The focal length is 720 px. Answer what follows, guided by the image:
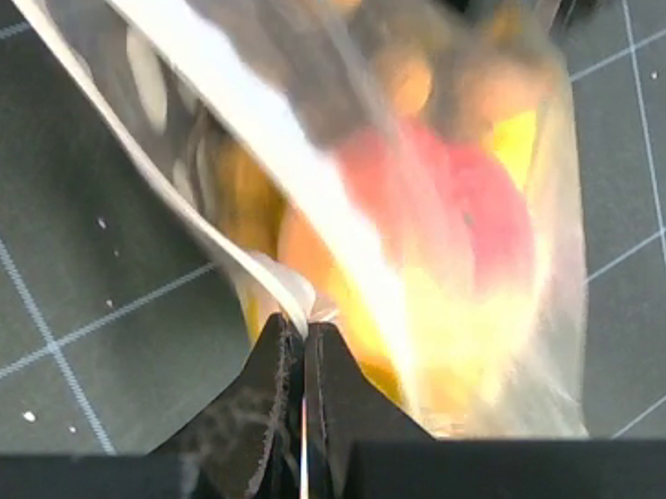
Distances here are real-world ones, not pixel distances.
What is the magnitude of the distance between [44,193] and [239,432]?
7.79 inches

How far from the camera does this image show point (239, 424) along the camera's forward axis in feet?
0.282

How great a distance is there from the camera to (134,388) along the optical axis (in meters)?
0.285

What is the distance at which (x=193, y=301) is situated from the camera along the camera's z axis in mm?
289

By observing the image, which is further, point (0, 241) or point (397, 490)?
point (0, 241)

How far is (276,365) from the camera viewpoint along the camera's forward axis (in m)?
0.108

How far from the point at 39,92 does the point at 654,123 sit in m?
0.316

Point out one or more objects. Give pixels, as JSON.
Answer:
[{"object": "peach", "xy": [455, 202]}]

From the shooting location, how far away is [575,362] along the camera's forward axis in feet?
1.329

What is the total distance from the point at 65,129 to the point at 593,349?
1.002 ft

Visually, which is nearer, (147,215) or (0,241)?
(0,241)

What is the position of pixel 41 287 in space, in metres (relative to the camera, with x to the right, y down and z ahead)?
(-0.106, 0.014, 0.260)

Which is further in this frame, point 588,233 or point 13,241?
point 588,233

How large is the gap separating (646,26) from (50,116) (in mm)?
302

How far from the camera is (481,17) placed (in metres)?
0.205

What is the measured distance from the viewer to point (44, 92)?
247 millimetres

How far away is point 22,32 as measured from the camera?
23.9 cm

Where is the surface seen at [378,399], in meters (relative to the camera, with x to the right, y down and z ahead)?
(0.006, 0.020, 0.096)
